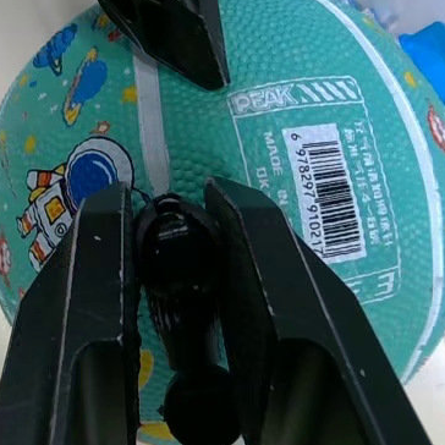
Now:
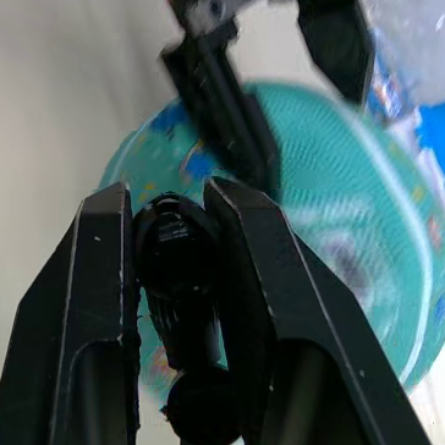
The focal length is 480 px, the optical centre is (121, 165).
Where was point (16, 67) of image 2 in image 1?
out of view
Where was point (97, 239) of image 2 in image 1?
on the gripper
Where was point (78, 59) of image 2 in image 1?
out of view
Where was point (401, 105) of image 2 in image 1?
hidden
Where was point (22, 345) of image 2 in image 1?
on the gripper
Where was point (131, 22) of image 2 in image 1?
out of view
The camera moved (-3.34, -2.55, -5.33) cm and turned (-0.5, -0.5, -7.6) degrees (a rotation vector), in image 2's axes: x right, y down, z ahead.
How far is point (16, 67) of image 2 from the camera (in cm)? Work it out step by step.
Same point in image 1: out of view, so can't triangulate
Depth ≈ 29.2 cm
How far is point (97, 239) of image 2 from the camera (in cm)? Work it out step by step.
Same point in image 1: it moves with the camera, so can't triangulate
Depth ≈ 7.5 cm
